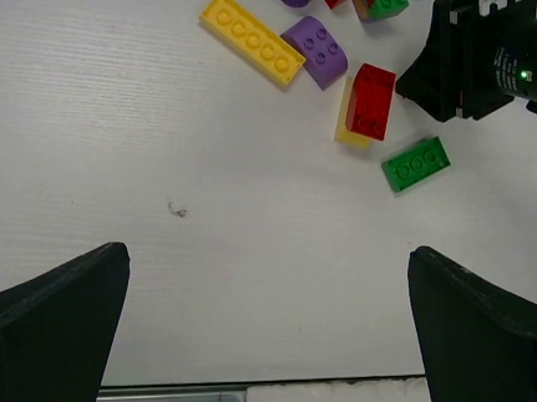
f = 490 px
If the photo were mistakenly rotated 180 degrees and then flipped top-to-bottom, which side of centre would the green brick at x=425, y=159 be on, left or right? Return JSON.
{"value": "left"}
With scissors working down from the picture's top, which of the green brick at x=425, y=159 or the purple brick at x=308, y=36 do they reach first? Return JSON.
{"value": "the purple brick"}
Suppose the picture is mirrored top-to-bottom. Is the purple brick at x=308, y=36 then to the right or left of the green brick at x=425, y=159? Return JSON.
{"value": "left"}
